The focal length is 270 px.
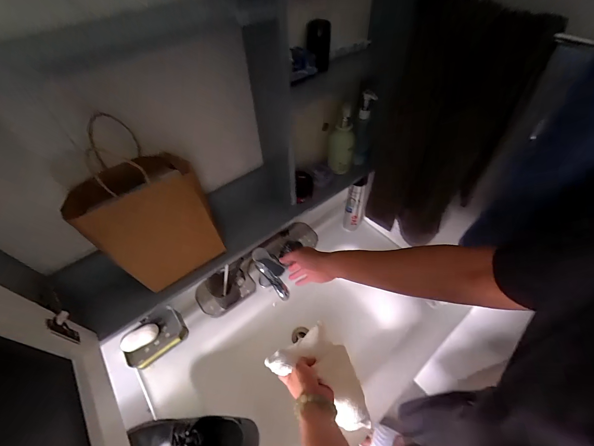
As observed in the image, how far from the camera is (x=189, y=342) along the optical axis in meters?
0.703

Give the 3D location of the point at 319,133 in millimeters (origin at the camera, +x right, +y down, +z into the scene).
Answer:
(55, -222, 668)

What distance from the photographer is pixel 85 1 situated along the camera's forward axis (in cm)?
36.0

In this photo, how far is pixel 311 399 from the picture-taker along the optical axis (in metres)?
0.447

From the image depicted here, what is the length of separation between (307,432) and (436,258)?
1.100 feet

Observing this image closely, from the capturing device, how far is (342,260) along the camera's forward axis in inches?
21.12

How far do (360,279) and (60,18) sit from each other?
0.615 meters

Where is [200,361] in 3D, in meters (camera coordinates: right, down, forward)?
(-0.251, 0.360, 0.704)

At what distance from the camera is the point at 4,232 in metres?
0.394

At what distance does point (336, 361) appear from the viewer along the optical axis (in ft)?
1.823

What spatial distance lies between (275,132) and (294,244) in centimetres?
31.6

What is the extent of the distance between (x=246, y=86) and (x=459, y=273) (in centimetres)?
46.5

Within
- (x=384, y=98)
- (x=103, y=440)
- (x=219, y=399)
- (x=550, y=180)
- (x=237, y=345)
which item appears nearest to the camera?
(x=103, y=440)

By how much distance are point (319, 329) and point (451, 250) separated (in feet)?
1.055

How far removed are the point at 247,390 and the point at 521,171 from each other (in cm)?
78.5

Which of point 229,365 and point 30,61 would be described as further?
point 229,365

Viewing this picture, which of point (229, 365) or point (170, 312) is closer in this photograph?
point (170, 312)

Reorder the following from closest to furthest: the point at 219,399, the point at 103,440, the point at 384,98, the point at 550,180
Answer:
the point at 103,440 → the point at 550,180 → the point at 384,98 → the point at 219,399

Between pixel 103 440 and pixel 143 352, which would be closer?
pixel 103 440

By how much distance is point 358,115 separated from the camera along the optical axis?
0.656m

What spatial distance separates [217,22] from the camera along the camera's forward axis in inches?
14.46

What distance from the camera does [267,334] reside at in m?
0.811

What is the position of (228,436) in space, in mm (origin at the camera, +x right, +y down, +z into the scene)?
(-135, 420, 531)
